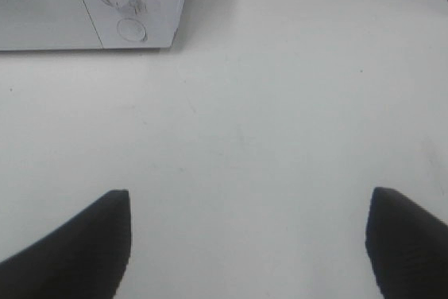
Prompt: Approach-axis distance from fingertips to the round recessed button at (x=132, y=30), please. (Unit: m) Digits only.
Response: 0.42

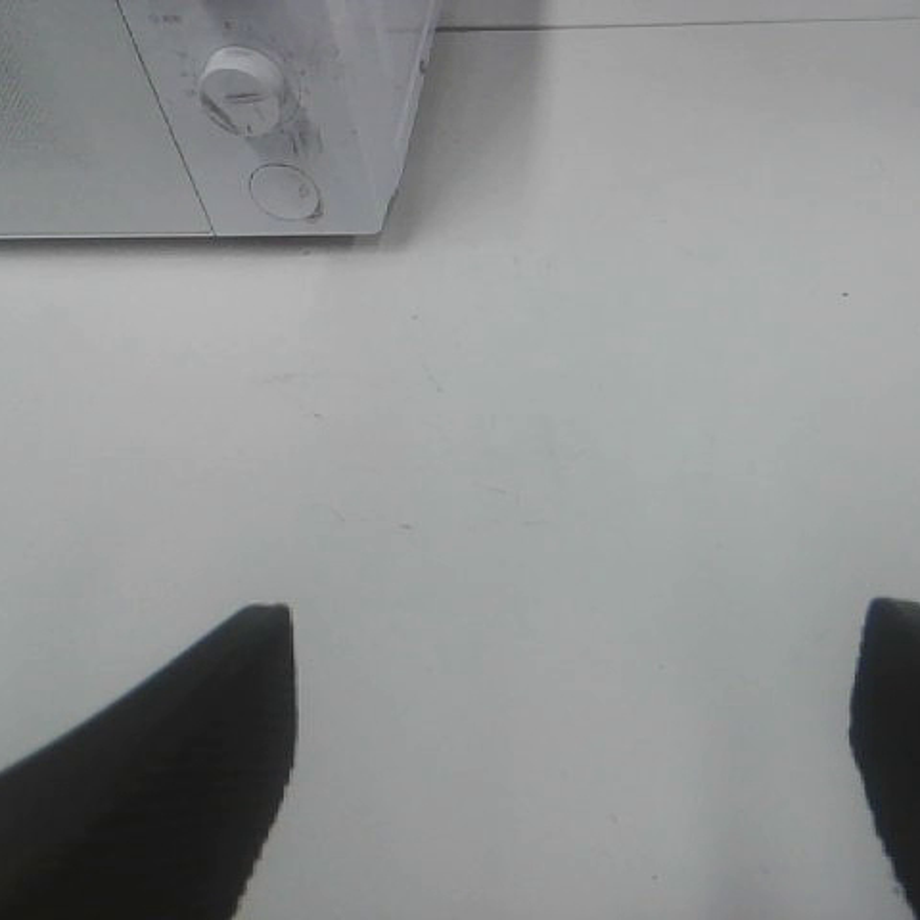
Prompt: Approach-axis distance from fingertips to the round recessed button at (x=282, y=190), please. (Unit: m) Digits only.
Response: 0.41

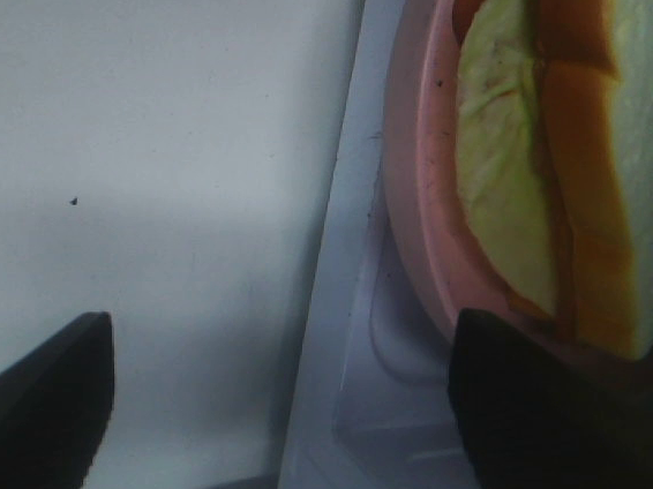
Prompt: Approach-axis distance from fingertips to the sandwich, please. (Unit: m) Digits only.
Response: 0.08

